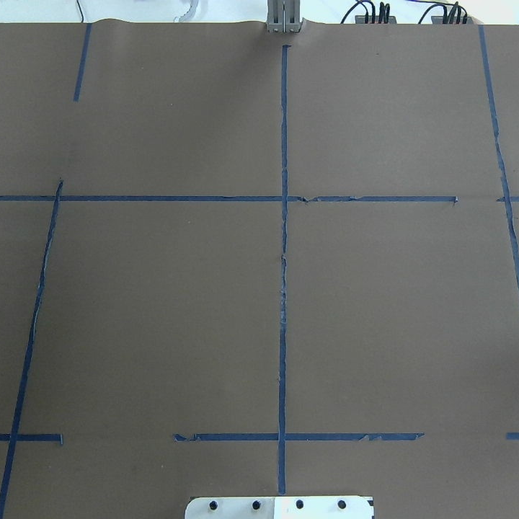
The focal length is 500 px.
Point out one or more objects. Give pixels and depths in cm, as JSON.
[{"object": "aluminium frame post", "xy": [282, 16], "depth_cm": 98.9}]
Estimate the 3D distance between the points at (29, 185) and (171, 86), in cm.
32.2
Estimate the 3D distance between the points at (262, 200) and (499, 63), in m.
0.562
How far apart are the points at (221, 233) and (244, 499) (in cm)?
42.2
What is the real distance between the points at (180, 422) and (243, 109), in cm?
57.8
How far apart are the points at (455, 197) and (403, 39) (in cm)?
36.8
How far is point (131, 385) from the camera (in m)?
0.784
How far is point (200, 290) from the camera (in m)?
0.835
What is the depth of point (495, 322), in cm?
82.1
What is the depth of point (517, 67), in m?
1.006
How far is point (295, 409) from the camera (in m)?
0.768
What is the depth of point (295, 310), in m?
0.825
